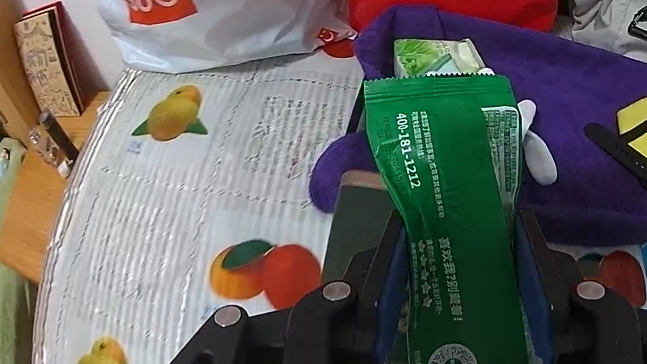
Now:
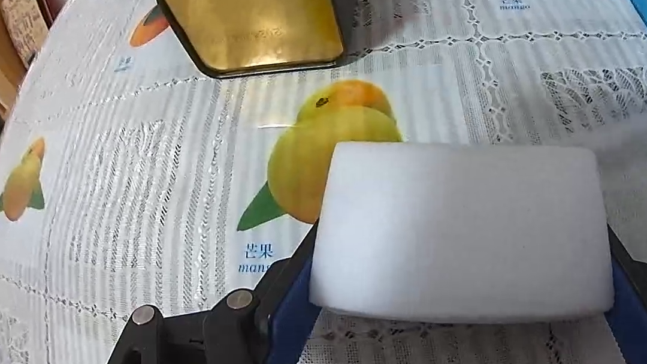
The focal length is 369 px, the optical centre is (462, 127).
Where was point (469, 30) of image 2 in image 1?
hidden
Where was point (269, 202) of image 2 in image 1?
out of view
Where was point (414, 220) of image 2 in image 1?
out of view
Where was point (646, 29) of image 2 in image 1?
out of view
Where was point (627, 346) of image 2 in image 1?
on the gripper
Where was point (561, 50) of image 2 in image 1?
out of view
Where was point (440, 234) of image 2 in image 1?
out of view
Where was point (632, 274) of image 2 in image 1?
on the gripper
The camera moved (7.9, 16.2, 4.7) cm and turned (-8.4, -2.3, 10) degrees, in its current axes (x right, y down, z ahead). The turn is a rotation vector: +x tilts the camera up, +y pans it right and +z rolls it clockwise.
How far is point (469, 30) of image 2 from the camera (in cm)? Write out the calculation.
Same point in image 1: hidden, so can't triangulate
Depth: about 17.7 cm
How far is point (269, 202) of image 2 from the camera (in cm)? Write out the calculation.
Same point in image 1: out of view, so can't triangulate
Depth: about 12.3 cm
